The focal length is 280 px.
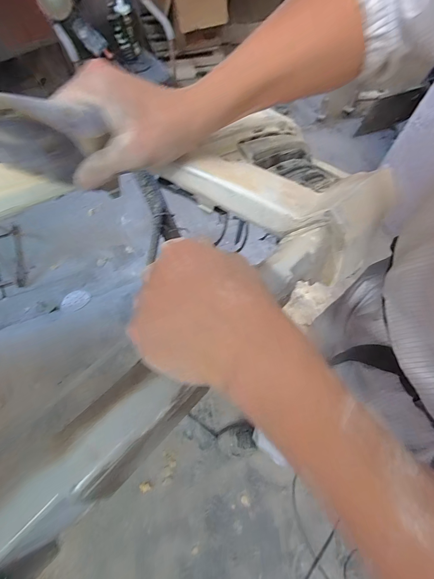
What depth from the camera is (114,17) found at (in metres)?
1.403

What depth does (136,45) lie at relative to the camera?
1529 millimetres

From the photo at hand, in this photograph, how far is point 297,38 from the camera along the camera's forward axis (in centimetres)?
23.6

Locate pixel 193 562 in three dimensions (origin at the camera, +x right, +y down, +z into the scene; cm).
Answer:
(-7.7, 89.8, 91.8)

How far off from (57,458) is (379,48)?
1.247 ft

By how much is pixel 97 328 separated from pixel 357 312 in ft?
3.936

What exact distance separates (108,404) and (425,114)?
64.47 inches

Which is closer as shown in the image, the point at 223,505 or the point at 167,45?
the point at 223,505

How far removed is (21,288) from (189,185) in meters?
1.494

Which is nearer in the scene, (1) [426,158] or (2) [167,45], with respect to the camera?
(1) [426,158]

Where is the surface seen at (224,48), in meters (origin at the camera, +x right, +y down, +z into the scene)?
(0.060, -1.901, 2.198)

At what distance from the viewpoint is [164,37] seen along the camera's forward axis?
1930mm

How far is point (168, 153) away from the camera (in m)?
0.254

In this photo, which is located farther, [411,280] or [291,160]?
[291,160]

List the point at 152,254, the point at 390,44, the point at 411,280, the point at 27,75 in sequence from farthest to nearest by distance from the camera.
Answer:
1. the point at 27,75
2. the point at 152,254
3. the point at 411,280
4. the point at 390,44

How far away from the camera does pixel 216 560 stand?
92.0 cm

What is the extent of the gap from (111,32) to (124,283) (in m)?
1.282

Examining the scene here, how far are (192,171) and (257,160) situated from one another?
0.139 meters

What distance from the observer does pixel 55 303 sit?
1385mm

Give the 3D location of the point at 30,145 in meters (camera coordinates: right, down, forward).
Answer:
(-0.139, -0.107, 0.207)

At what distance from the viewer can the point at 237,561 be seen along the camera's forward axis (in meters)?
0.933

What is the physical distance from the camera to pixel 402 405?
0.343 metres

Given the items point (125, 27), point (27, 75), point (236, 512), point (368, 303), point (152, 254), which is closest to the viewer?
point (368, 303)
